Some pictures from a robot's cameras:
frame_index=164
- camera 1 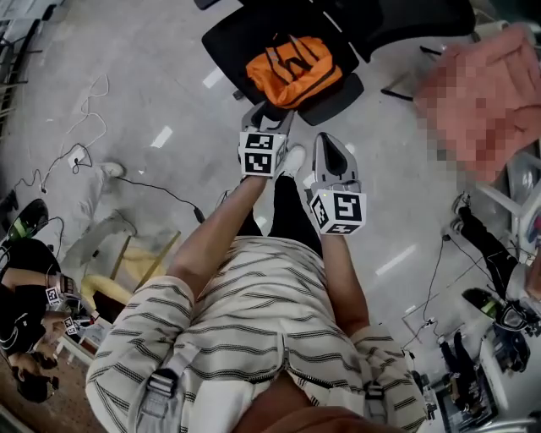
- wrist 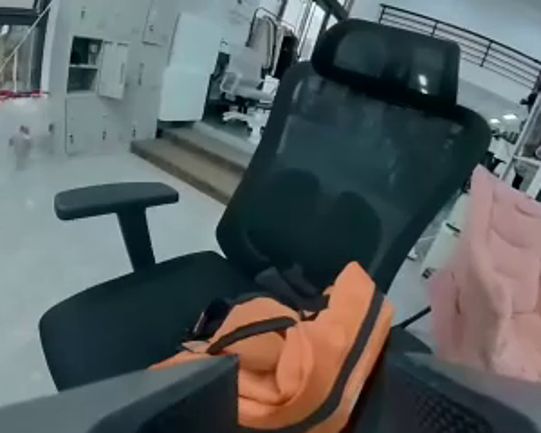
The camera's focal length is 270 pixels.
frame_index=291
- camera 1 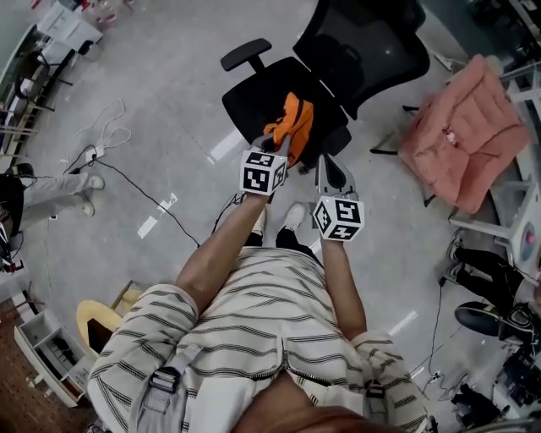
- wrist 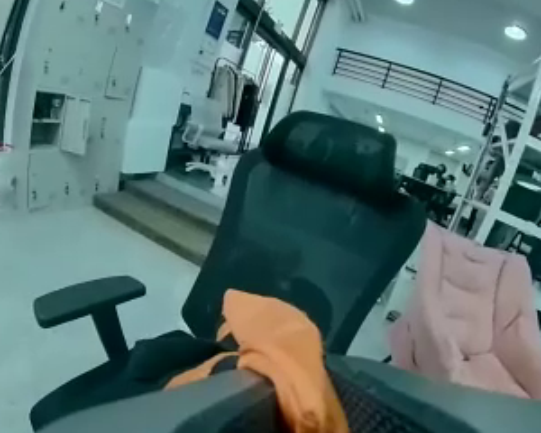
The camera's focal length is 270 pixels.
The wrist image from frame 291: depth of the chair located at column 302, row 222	0.67 meters
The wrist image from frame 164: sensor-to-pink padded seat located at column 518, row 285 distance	0.84 meters
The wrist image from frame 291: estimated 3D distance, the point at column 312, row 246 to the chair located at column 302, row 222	0.07 meters
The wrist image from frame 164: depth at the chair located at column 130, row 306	0.48 meters
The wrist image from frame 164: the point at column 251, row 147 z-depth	2.59 meters
